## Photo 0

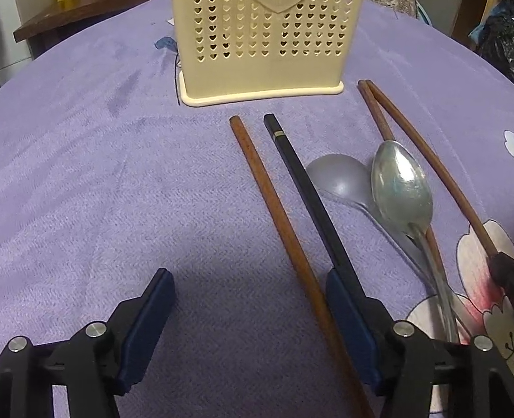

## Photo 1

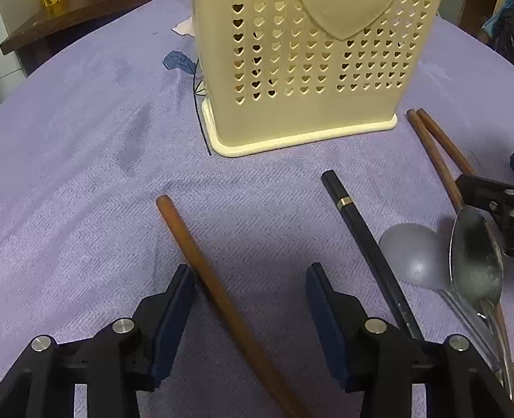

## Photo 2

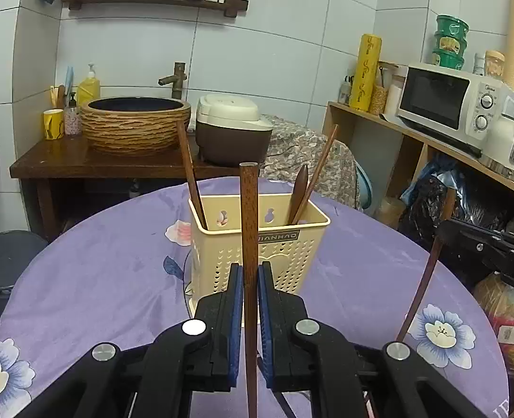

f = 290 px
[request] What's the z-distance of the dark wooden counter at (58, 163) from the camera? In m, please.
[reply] 0.707
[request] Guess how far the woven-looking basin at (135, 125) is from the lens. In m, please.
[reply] 0.749
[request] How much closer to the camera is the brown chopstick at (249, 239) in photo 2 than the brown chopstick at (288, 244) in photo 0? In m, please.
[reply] 0.022
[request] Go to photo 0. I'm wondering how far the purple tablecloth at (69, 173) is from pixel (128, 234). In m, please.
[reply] 0.069
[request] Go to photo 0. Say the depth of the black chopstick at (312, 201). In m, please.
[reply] 0.150
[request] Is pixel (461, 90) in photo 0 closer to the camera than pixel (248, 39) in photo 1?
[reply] No
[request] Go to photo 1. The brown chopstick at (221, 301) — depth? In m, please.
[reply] 0.119
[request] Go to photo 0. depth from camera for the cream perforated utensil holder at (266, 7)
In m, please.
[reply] 0.150
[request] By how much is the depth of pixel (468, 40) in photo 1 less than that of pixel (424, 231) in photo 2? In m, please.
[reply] 0.478
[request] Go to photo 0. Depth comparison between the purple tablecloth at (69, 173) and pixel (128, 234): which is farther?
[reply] purple tablecloth at (69, 173)
